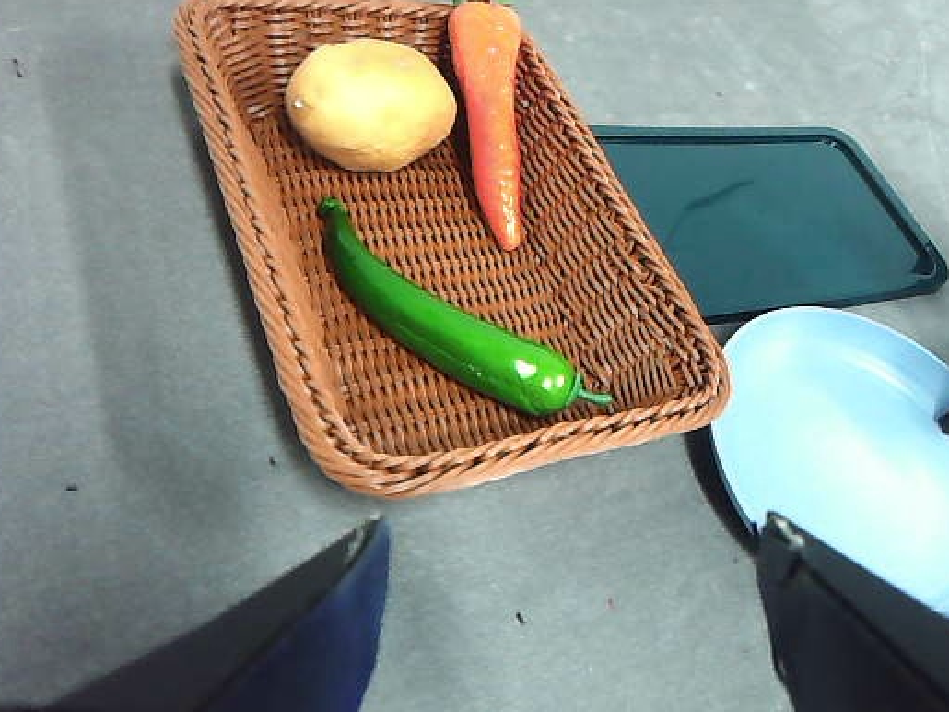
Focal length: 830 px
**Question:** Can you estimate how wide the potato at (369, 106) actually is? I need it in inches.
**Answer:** 3.3 in.

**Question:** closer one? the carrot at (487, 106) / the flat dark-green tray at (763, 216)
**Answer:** The carrot.

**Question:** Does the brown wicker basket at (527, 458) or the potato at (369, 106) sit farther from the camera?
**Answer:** The potato.

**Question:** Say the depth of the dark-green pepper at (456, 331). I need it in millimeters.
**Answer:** 371 mm.

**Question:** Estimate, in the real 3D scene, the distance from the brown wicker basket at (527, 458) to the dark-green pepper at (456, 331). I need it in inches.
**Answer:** 3.1 in.

